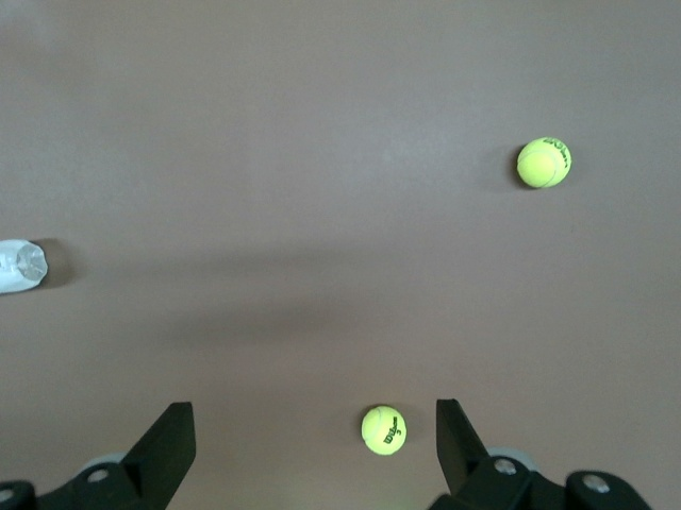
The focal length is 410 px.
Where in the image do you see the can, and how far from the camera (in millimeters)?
[19, 266], 576 millimeters

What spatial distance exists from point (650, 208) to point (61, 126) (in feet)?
2.868

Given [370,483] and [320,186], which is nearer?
[320,186]

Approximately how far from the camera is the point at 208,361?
2.144 ft

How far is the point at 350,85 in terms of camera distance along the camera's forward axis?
58.1 centimetres

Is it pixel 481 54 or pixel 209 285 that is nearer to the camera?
pixel 481 54

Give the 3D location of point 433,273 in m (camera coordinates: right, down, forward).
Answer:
(0.137, 0.026, 0.624)

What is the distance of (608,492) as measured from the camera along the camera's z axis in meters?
0.092

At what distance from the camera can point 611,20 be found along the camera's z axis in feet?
1.836

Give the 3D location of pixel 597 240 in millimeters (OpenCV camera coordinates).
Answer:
(380, -24, 610)

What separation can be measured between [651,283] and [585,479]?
0.661 meters

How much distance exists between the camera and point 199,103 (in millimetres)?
590

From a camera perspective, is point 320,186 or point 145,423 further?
point 145,423

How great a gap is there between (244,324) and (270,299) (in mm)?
60

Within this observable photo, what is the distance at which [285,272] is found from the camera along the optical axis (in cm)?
62.8

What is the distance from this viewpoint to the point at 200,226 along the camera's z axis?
619mm

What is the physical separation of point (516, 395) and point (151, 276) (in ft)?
1.982

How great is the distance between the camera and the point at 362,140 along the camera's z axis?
59.4 centimetres
